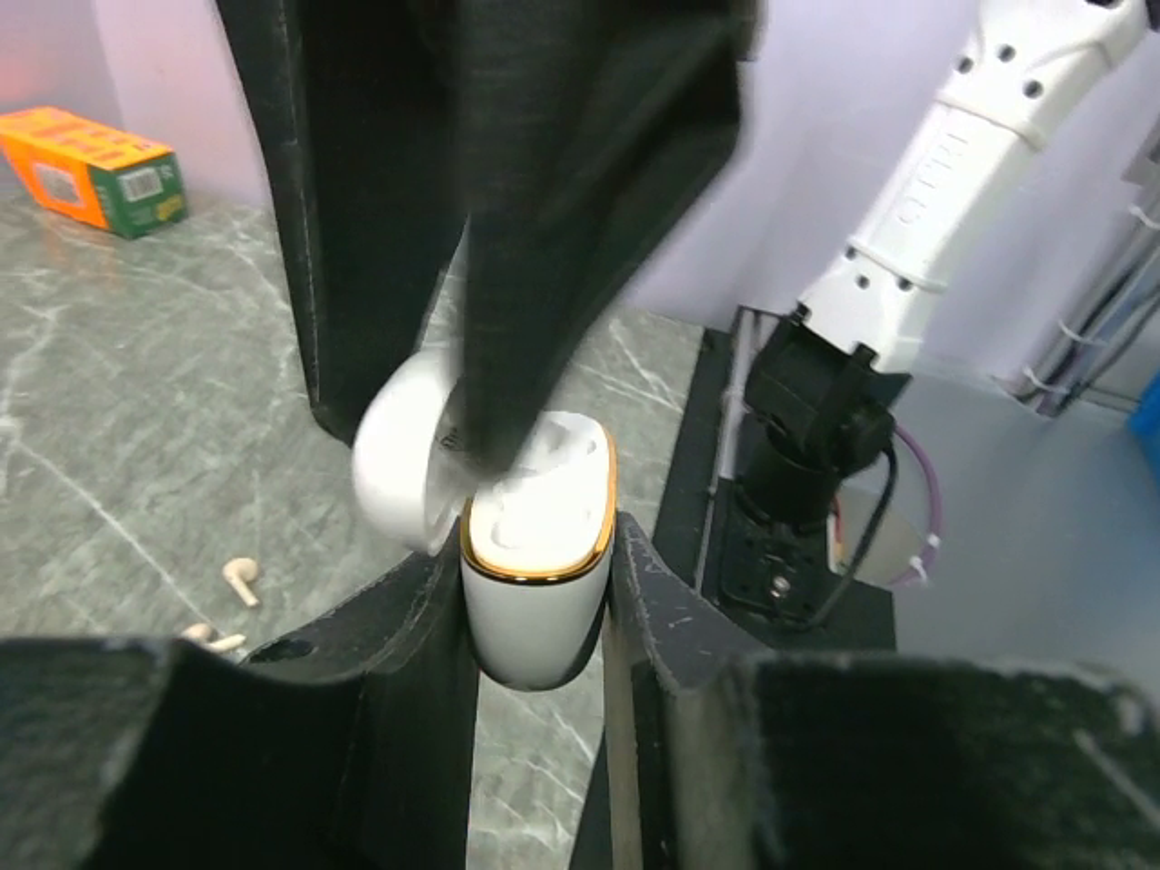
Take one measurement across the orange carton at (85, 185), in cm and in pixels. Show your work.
Physical span ≈ 9.3 cm
Edge pixels: (75, 217), (106, 127)
Span in the image = √((106 − 75)² + (217 − 127)²) = 95 px
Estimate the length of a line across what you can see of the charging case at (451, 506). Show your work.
Physical span ≈ 4.3 cm
Edge pixels: (351, 459), (605, 579)
Span in the image = √((605 − 351)² + (579 − 459)²) = 281 px
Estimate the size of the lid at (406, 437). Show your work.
Physical span ≈ 2.9 cm
Edge pixels: (396, 373), (425, 551)
Span in the image = √((425 − 396)² + (551 − 373)²) = 180 px
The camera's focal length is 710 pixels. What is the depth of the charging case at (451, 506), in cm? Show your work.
Depth = focal length × physical span / span in the image = 710 × 4.3 / 281 = 10.9 cm
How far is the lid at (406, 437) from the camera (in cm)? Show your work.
Depth = focal length × physical span / span in the image = 710 × 2.9 / 180 = 11.4 cm
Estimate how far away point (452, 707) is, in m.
0.097
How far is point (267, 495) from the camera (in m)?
0.455
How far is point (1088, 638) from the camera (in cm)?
46.5
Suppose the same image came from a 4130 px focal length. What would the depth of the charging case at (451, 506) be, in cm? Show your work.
Depth = focal length × physical span / span in the image = 4130 × 4.3 / 281 = 63.2 cm
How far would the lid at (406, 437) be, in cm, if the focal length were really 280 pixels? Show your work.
Depth = focal length × physical span / span in the image = 280 × 2.9 / 180 = 4.5 cm
